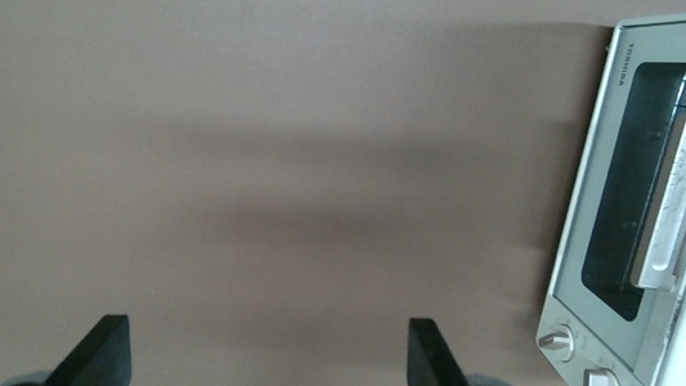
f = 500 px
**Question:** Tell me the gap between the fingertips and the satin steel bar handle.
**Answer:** Close to 353 millimeters.

